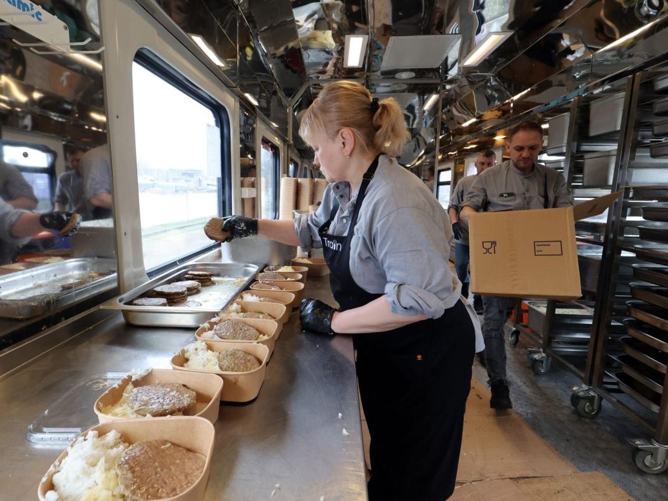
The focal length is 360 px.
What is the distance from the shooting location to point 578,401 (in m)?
2.68

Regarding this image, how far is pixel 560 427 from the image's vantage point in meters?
2.57

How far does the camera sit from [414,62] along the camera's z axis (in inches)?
137

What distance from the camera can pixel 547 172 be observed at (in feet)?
9.04

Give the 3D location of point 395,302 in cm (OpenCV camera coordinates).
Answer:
(17, 15, 106)

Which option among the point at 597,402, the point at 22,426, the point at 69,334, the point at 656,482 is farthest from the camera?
the point at 597,402

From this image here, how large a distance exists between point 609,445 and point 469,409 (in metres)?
0.82

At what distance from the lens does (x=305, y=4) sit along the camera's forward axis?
7.52 ft

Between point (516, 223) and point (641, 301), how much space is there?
100 centimetres

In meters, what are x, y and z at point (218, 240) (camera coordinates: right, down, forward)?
(-0.60, -0.05, 1.85)

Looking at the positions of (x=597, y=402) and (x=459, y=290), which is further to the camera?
(x=597, y=402)

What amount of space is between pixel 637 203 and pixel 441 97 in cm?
258

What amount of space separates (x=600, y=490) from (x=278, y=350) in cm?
189

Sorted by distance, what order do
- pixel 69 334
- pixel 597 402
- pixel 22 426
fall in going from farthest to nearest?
pixel 597 402 > pixel 69 334 > pixel 22 426

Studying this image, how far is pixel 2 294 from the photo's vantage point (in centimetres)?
104

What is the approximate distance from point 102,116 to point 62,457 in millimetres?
1317

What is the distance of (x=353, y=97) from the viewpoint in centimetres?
121

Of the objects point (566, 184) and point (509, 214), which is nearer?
point (509, 214)

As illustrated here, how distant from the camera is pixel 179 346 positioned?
4.11ft

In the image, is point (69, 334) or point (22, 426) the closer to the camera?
point (22, 426)

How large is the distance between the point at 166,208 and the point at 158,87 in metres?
0.76

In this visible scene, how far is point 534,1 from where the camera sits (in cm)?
251

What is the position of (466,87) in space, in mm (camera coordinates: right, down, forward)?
(1497, -1858, 4222)
